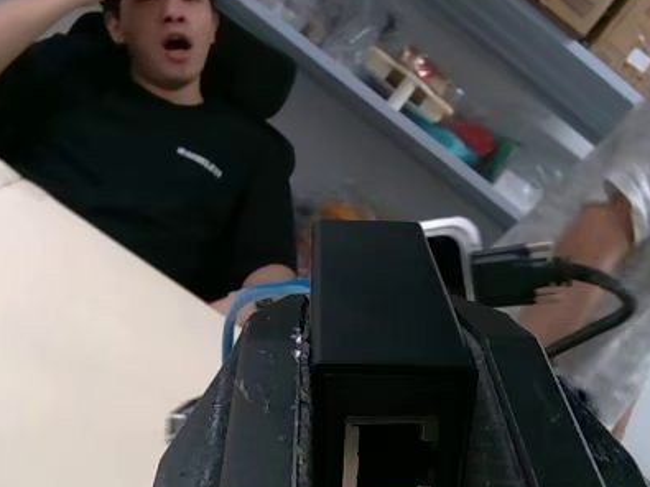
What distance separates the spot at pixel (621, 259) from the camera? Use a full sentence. The distance from the camera to the spot at pixel (621, 259) comes out to 92.3 centimetres.
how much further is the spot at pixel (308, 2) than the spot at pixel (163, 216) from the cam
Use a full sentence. Behind the spot at pixel (163, 216), at a greater camera distance, sits the spot at pixel (308, 2), by 44.4 centimetres.
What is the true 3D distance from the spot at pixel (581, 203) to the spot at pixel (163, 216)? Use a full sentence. The spot at pixel (581, 203) and the spot at pixel (163, 216) are 61.3 centimetres apart.
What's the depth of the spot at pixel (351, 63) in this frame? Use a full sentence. Seen from the camera, the spot at pixel (351, 63) lies at a depth of 151.0 centimetres.
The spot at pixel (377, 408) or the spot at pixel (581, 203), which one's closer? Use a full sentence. Between the spot at pixel (581, 203) and the spot at pixel (377, 408), the one closer to the camera is the spot at pixel (377, 408).
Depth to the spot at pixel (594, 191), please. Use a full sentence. The spot at pixel (594, 191) appears at a camera distance of 92.4 centimetres.
